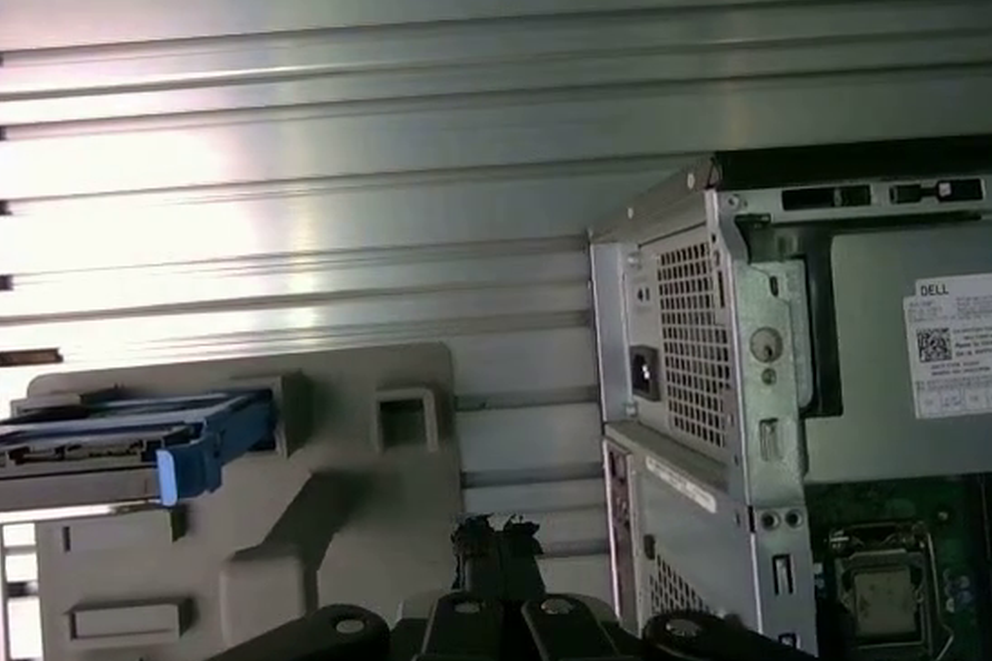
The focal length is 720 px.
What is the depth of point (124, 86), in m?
0.376
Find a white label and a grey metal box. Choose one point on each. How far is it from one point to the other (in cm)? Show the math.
White label: pixel (969, 321), depth ≈ 21.9 cm
Grey metal box: pixel (918, 430), depth ≈ 21.8 cm
Offset in the image plane ≈ 3.7 cm
Depth offset = 21.9 - 21.8 = 0.1 cm
Distance = sqrt(offset in the image plane^2 + depth offset^2) = sqrt(3.7^2 + 0.1^2) = 3.7 cm
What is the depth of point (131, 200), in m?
0.374
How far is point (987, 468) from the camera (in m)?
0.218
